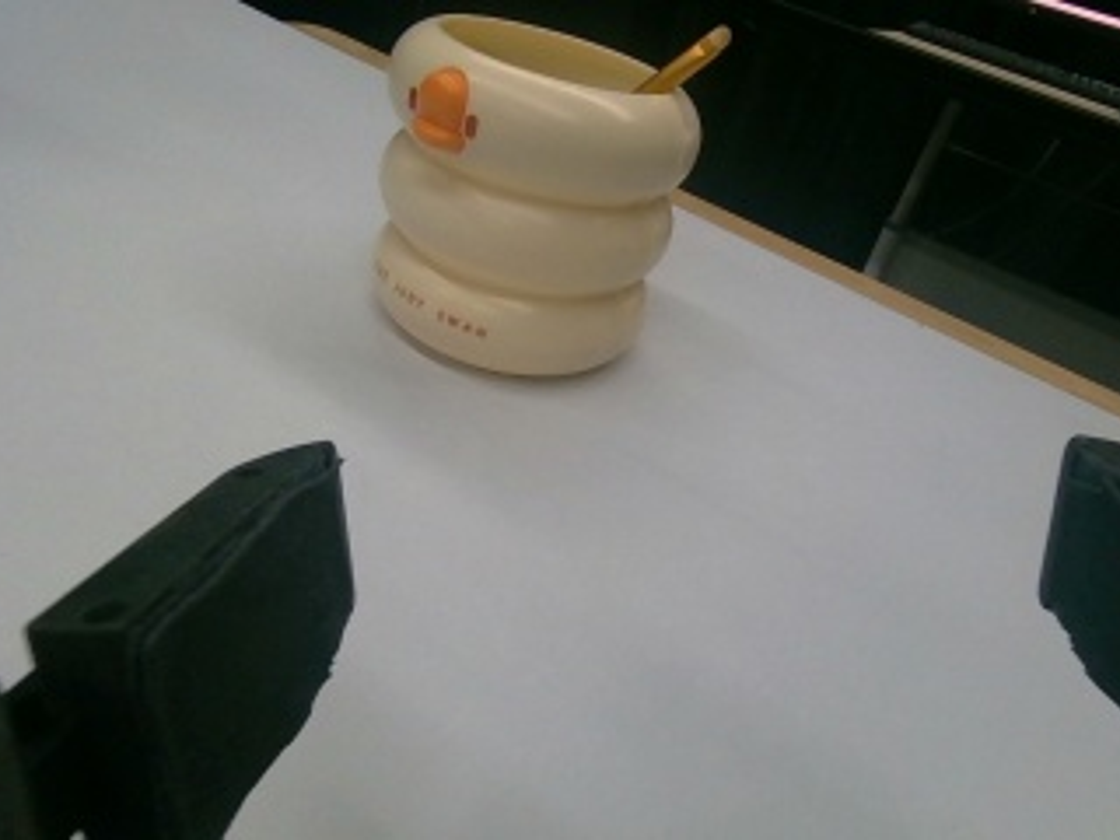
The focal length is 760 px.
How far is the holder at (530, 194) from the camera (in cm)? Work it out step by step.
True size ≈ 9.3 cm
Edges: (384, 184), (670, 206)
Apparent size = sqrt((670 - 384)^2 + (206 - 184)^2) = 287 px
Distance from the camera = focal length * true size / apparent size = 760 * 9.3 / 287 = 24.6 cm
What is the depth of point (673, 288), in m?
0.37
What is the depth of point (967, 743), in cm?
19.0
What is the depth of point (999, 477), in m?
0.30
